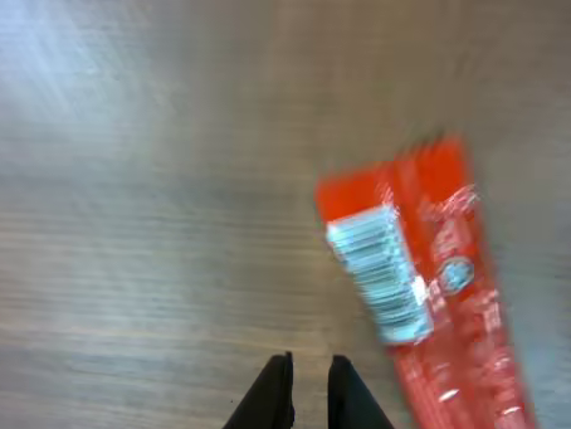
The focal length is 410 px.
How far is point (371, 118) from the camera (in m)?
0.092
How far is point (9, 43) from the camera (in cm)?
9.4
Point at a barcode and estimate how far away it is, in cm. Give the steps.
Pixel: (365, 237)
Opposite edges: (359, 287), (413, 266)
Size in pixels = √((413 − 359)² + (287 − 266)²) = 58 px
Actual size ≈ 1.4 cm
Depth = focal length × actual size / size in pixels = 410 × 1.4 / 58 = 9.9 cm
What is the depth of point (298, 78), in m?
0.091
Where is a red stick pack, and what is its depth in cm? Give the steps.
Pixel: (398, 208)
Opposite edges: (377, 327), (497, 294)
Size in pixels = √((497 − 377)² + (327 − 294)²) = 124 px
Actual size ≈ 3.1 cm
Depth = focal length × actual size / size in pixels = 410 × 3.1 / 124 = 10.2 cm
